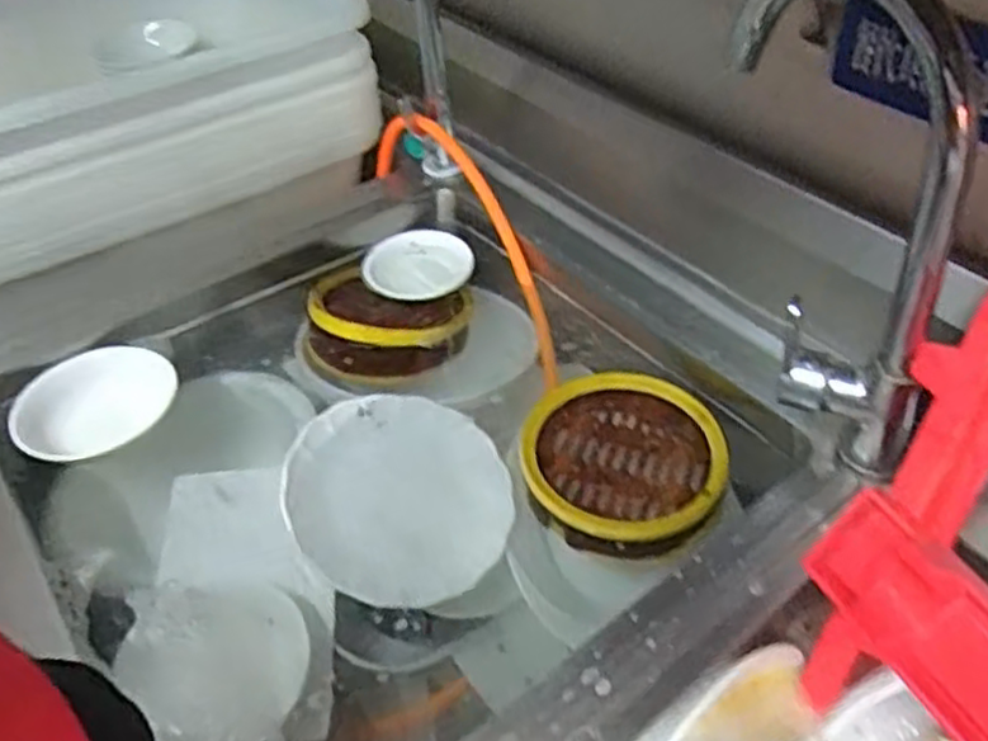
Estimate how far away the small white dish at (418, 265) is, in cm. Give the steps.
Opposite edges: (360, 266), (475, 266)
Physical size: about 12.3 cm
Apparent size = 475 - 360 = 115 px
Focal length: about 870 px
Depth = focal length * physical size / apparent size = 870 * 12.3 / 115 = 93.1 cm
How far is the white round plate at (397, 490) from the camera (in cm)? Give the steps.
Opposite edges: (280, 505), (515, 505)
Physical size: about 19.0 cm
Apparent size = 515 - 280 = 235 px
Depth = focal length * physical size / apparent size = 870 * 19.0 / 235 = 70.3 cm
